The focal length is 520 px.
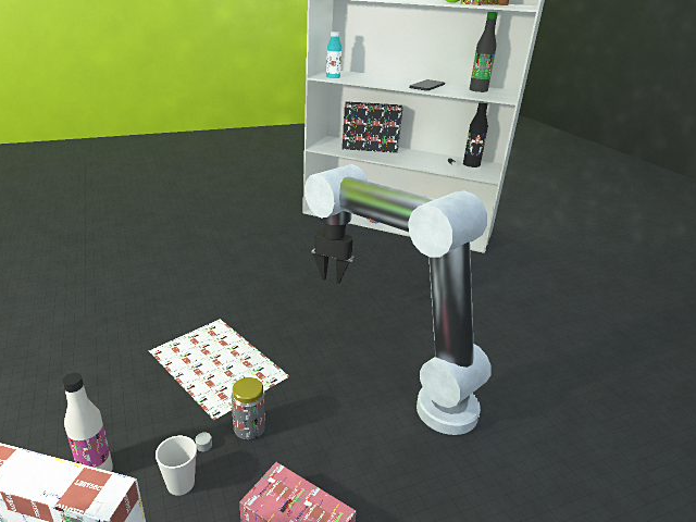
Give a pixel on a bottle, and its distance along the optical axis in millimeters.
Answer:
(85,426), 874 millimeters

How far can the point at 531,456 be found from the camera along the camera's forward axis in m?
1.080

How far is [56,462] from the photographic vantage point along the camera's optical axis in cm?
59.9

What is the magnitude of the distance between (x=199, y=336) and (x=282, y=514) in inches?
23.51

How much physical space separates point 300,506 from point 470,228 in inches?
22.36

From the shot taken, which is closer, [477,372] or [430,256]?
[430,256]

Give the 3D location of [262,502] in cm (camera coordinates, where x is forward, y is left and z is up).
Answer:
(86.6, 14.3, -40.7)

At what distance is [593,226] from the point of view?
6.840 ft

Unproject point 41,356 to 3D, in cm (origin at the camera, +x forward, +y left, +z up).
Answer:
(122.3, 74.5, -23.2)

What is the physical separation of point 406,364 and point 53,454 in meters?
0.792

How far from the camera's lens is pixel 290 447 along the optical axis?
1048mm

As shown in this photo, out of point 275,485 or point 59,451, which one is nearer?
point 275,485

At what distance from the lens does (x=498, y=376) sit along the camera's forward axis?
128.2 centimetres

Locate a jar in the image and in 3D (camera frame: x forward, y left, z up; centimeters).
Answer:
[248,408], at (100.6, 19.4, -28.8)

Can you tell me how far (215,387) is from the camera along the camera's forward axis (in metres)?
1.176

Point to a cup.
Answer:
[175,457]

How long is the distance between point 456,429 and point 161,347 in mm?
730

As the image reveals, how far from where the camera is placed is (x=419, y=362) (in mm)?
1306

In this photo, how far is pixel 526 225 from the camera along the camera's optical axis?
205.7 centimetres

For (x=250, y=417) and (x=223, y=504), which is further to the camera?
(x=250, y=417)
